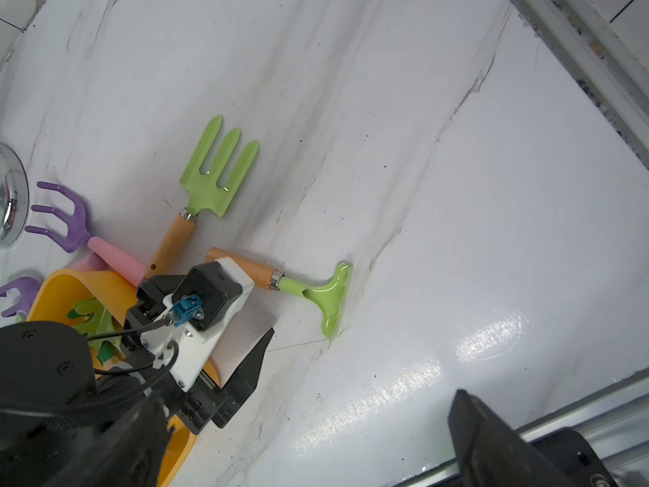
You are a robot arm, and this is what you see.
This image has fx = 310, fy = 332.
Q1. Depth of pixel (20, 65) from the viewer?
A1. Close to 424 millimetres.

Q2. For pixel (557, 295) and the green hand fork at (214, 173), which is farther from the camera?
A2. It would be the green hand fork at (214, 173).

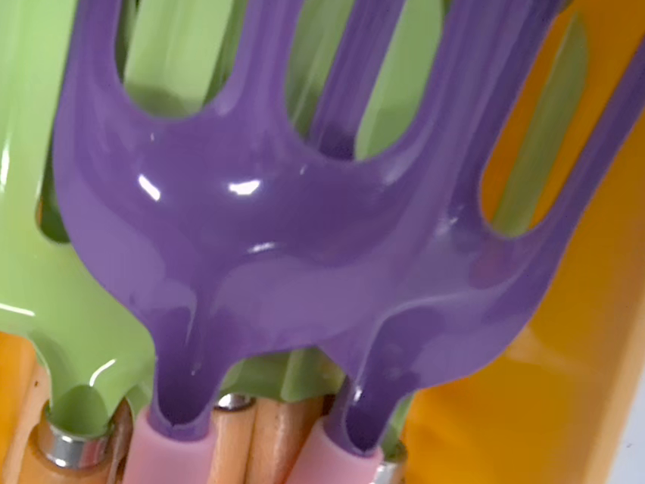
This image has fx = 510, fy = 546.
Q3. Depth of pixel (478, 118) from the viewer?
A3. Close to 106 millimetres.

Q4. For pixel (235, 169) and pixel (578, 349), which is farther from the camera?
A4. It would be pixel (578, 349).

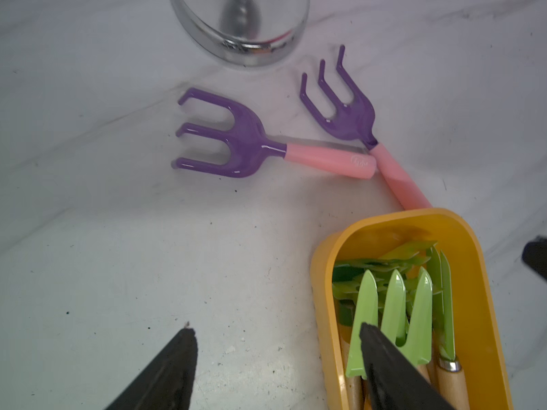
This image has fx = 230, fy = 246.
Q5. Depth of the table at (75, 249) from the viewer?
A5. Close to 192 millimetres.

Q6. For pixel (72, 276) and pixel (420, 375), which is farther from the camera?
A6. It would be pixel (72, 276).

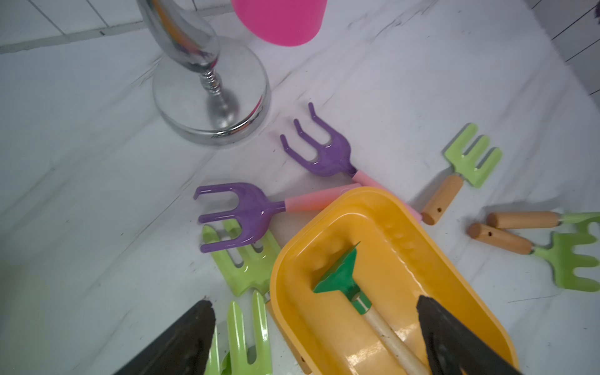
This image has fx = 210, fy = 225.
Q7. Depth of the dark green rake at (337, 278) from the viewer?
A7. Close to 247 millimetres.

